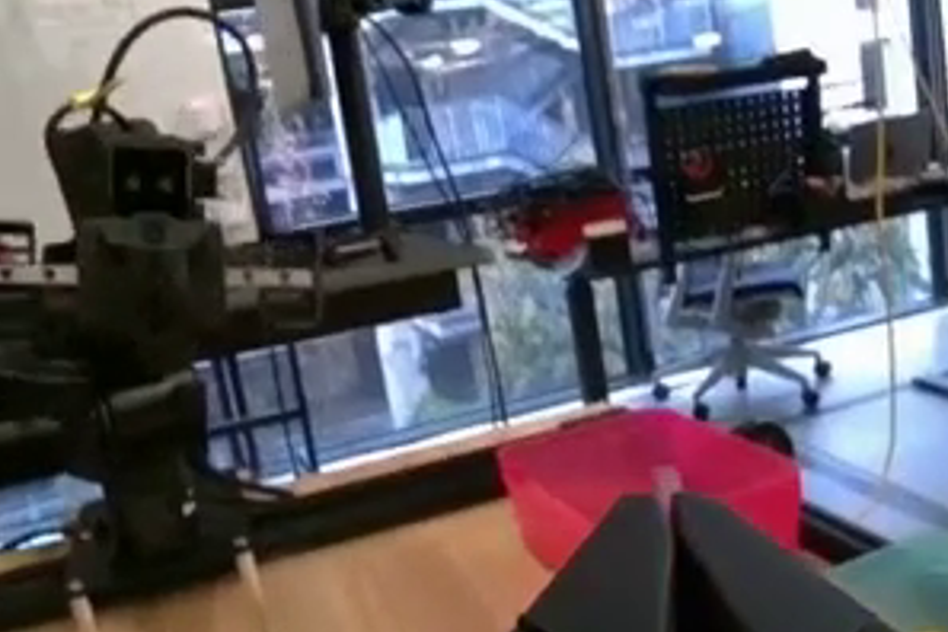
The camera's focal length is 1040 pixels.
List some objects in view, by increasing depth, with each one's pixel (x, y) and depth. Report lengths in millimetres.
- pink plastic bin: [560, 486], 695 mm
- black office chair: [735, 154], 2542 mm
- red tool box: [550, 221], 2729 mm

